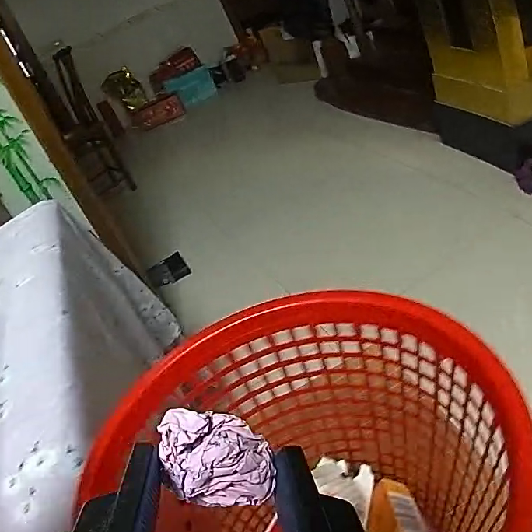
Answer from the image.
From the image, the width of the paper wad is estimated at three centimetres.
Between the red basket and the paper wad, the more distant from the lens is the red basket.
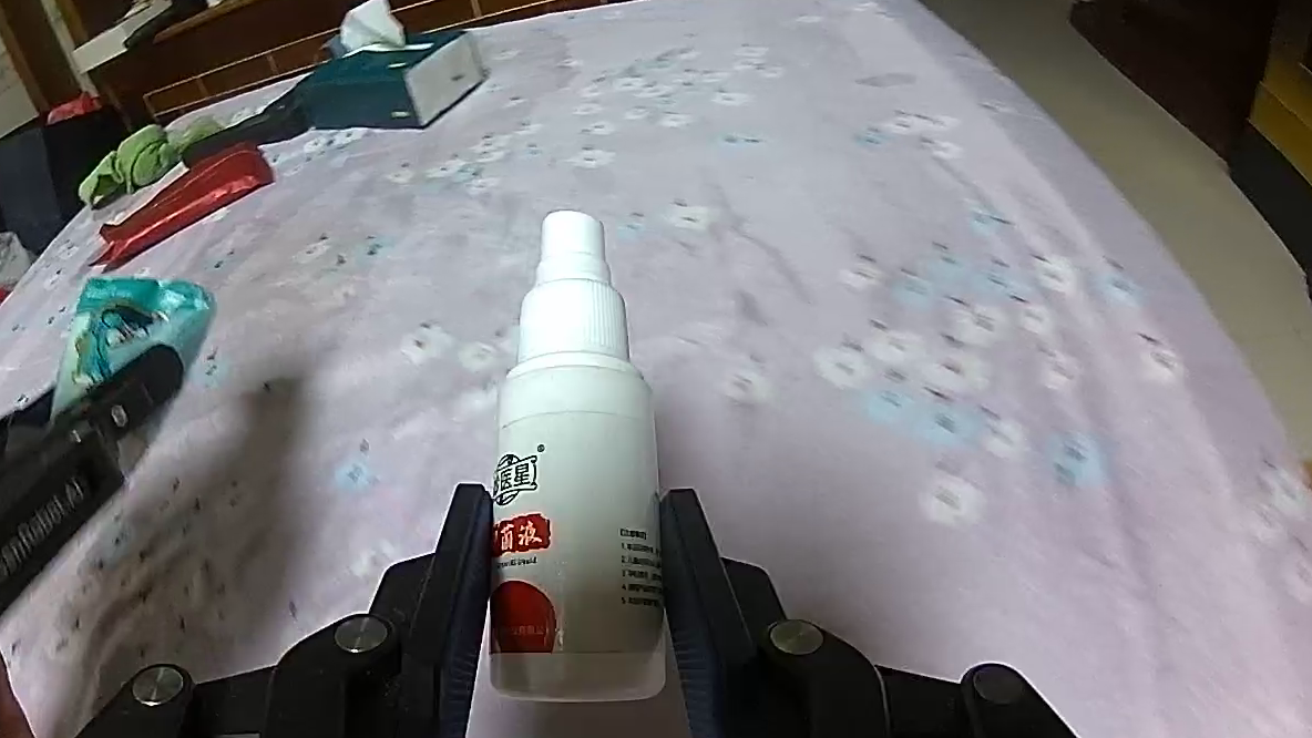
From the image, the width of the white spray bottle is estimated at three centimetres.
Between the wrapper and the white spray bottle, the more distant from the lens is the wrapper.
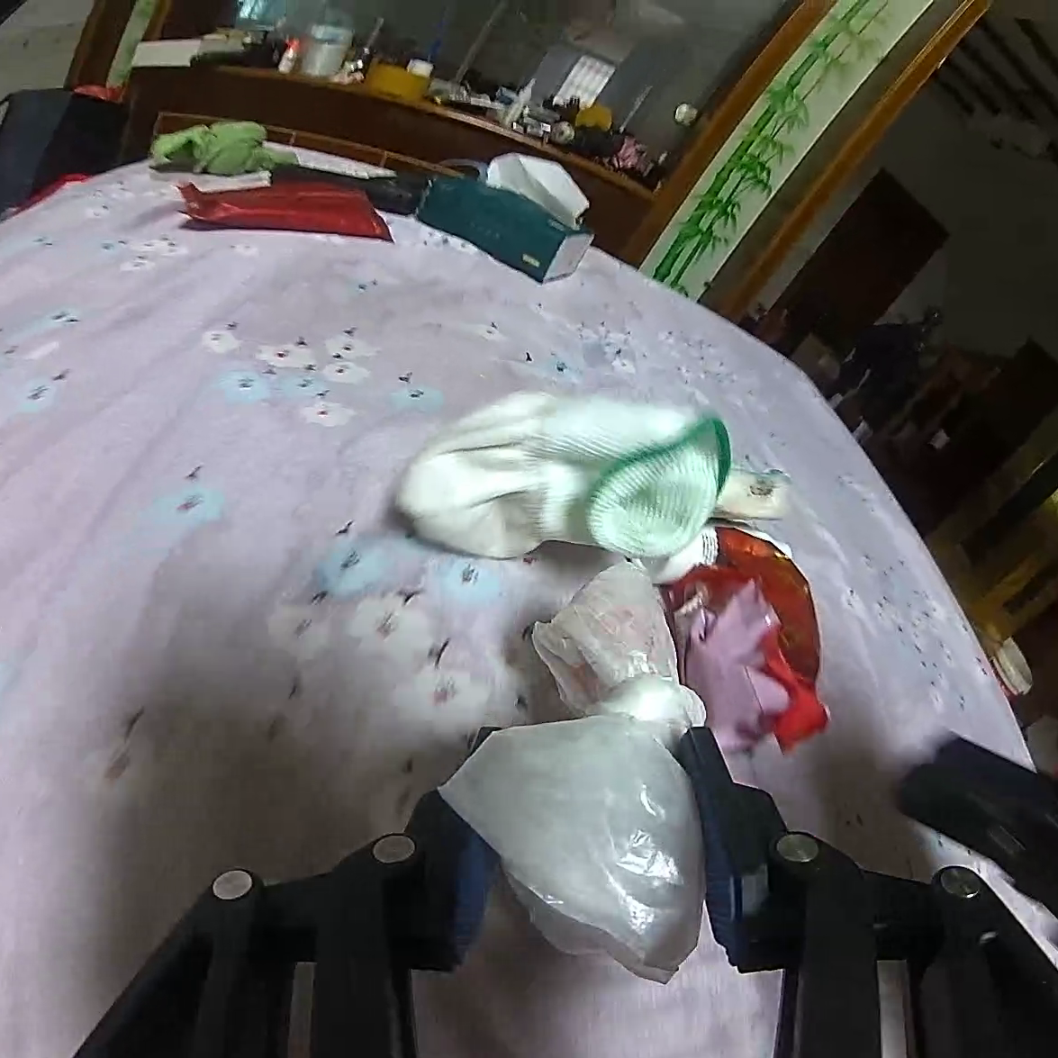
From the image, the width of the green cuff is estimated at four centimetres.
